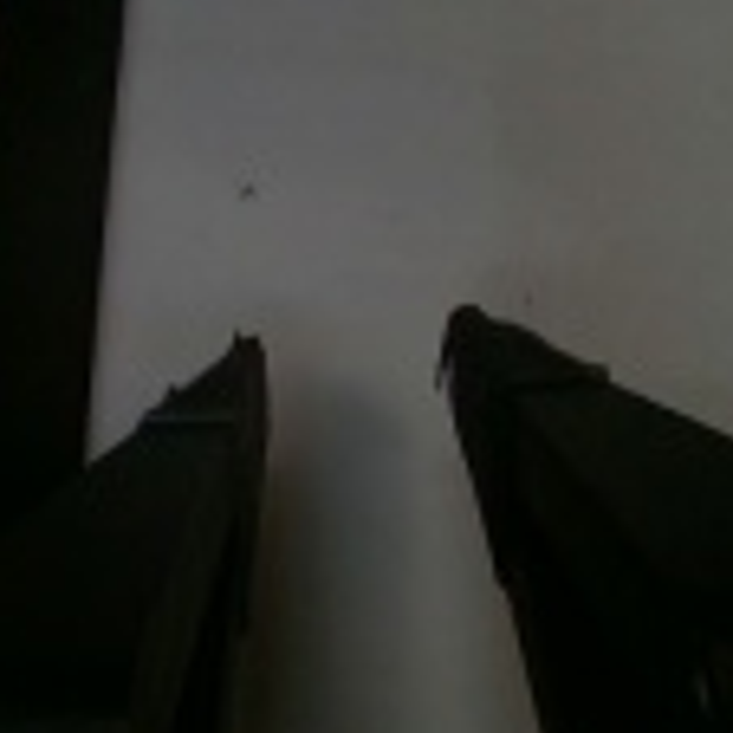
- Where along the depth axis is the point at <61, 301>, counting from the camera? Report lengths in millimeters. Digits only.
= 166
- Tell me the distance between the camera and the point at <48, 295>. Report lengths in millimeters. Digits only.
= 166
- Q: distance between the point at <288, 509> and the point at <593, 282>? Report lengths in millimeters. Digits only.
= 58
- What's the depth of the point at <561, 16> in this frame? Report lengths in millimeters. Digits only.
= 174
